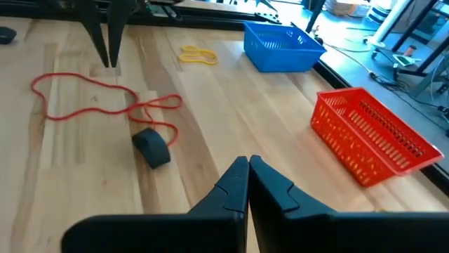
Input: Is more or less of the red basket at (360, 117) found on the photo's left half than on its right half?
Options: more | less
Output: less
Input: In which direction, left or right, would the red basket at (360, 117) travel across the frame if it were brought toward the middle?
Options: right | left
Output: left
